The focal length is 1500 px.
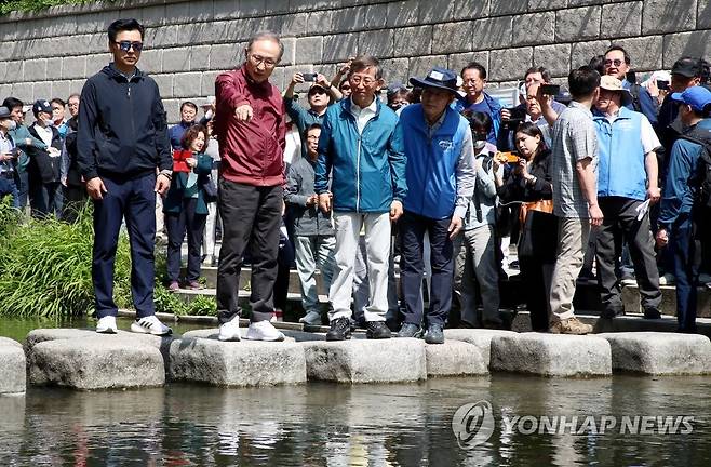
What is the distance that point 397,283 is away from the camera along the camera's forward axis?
1239 centimetres

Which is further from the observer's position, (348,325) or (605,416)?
(348,325)

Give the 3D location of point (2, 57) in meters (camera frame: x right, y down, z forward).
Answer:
(-6.96, -3.46, 29.58)

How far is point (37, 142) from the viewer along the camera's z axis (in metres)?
19.8

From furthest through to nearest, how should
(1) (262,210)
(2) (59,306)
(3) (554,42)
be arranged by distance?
(3) (554,42)
(2) (59,306)
(1) (262,210)

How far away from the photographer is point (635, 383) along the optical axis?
9.17 m

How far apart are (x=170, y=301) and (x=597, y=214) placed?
551cm

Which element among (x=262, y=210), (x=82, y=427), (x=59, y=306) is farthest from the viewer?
(x=59, y=306)

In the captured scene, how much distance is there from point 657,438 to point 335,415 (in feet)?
5.32

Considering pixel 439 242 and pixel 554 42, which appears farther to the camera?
pixel 554 42

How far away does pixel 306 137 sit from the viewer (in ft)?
40.6

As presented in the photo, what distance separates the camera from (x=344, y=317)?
9.50m

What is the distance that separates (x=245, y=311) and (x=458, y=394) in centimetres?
513

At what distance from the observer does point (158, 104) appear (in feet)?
32.3

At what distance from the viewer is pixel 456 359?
9.45 metres

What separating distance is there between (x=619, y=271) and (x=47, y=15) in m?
18.7

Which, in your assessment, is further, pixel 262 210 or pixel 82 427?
pixel 262 210

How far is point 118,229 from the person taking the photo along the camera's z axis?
31.8 ft

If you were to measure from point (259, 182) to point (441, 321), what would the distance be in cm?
156

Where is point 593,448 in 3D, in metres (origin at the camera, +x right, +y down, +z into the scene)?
(1.07, 0.96, 6.73)

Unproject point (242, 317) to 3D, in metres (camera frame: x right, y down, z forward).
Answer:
(-1.00, 0.74, 13.32)

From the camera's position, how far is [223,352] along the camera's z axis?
28.4 feet

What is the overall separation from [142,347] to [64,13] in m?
20.2
